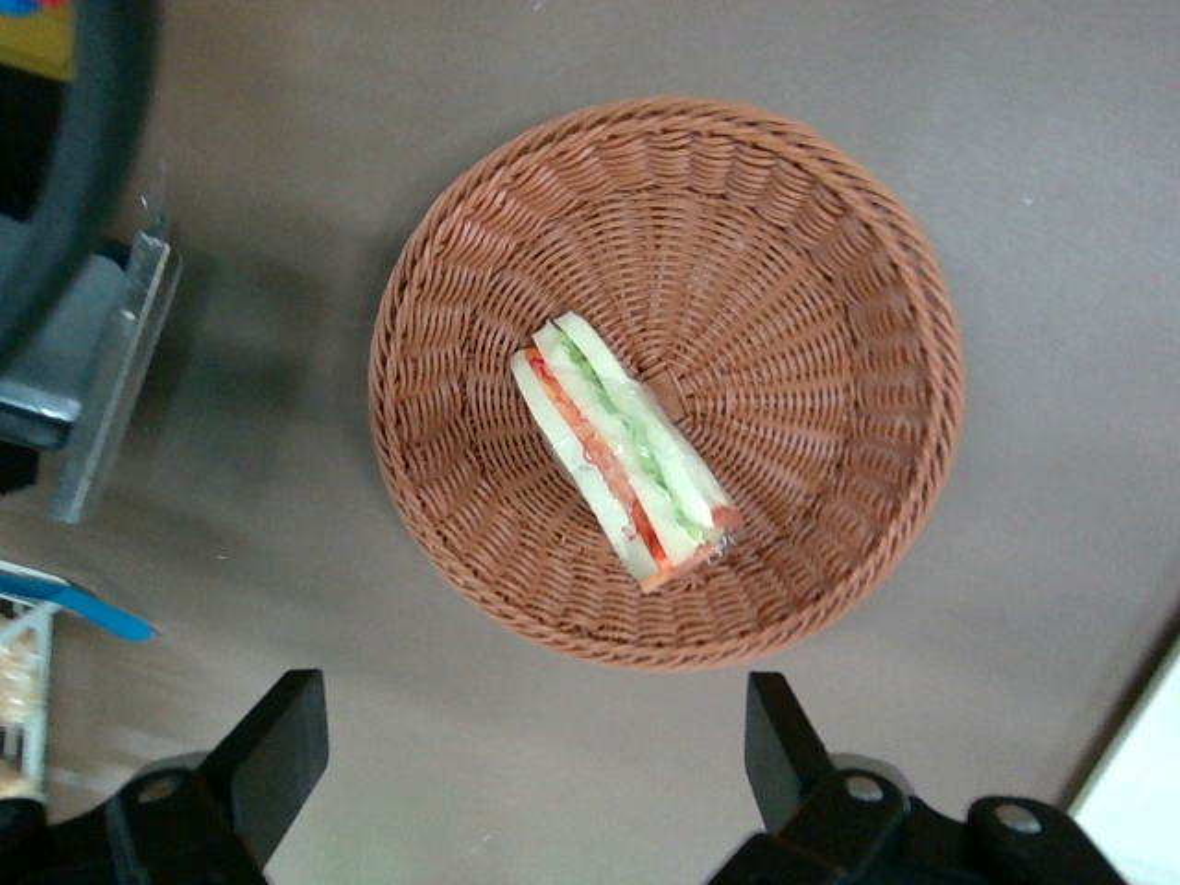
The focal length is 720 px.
Q: The sandwich is the target. Which way does the basket at (849, 277) have to move in the image to reach it, right or left?
Options: left | right
A: left
Q: With respect to the picture, does the basket at (849, 277) head down or up to reach the sandwich?
Options: up | down
A: down
Q: Is the width of the basket at (849, 277) smaller than 40 cm?
Options: No | Yes
A: Yes
